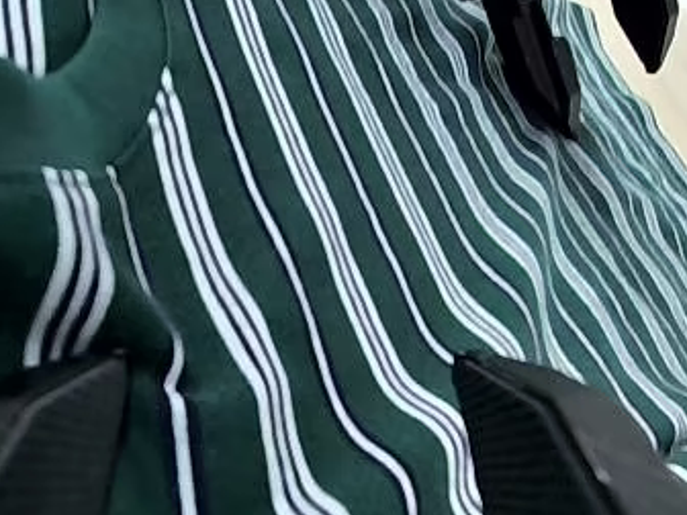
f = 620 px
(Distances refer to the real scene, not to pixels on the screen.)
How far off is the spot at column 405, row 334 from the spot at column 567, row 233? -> 5.5 in
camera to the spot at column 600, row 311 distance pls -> 10.6 in
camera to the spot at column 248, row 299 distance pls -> 5.5 in
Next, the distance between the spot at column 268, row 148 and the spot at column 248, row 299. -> 2.0 in
